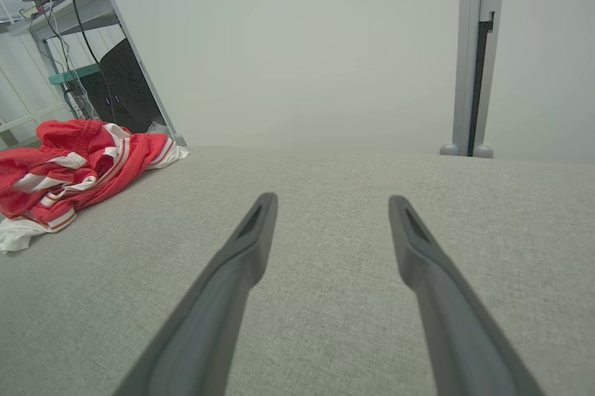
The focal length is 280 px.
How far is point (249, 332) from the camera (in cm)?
19.3
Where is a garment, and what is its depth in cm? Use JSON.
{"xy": [50, 180], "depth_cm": 36.1}
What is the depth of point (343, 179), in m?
0.348
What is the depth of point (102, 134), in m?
0.434
